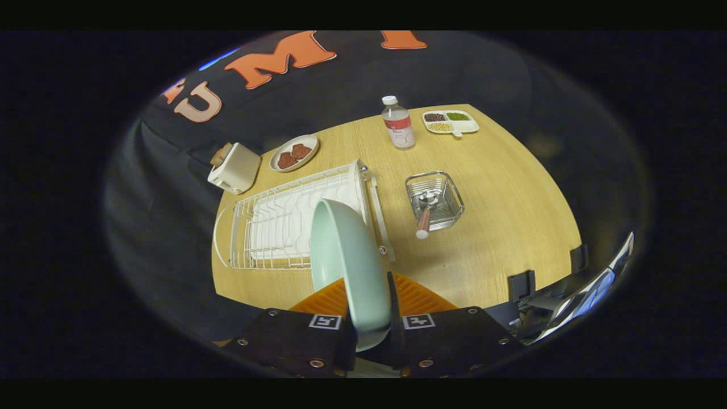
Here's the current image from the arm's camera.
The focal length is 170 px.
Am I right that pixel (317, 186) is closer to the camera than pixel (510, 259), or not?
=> no
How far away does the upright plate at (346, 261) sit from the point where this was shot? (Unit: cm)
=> about 9.8 cm
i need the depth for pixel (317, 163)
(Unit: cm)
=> about 48.9 cm
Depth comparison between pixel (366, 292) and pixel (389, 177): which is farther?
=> pixel (389, 177)
